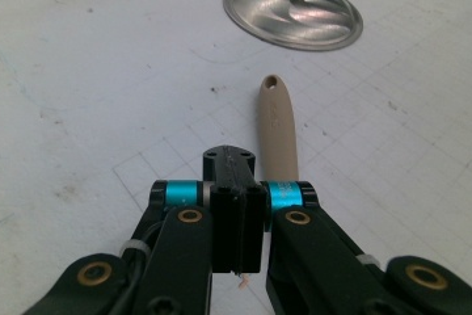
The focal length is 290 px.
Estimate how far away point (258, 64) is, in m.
0.245
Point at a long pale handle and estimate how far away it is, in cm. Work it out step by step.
Pixel: (275, 116)
Endpoints: (258, 129), (294, 127)
Span in pixels = sqrt((294 - 258)^2 + (129 - 127)^2) = 36 px
Real span: about 2.4 cm
Depth = focal length * real span / span in pixels = 290 * 2.4 / 36 = 19.3 cm
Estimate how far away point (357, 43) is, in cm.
27.7
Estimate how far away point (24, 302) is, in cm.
13.1
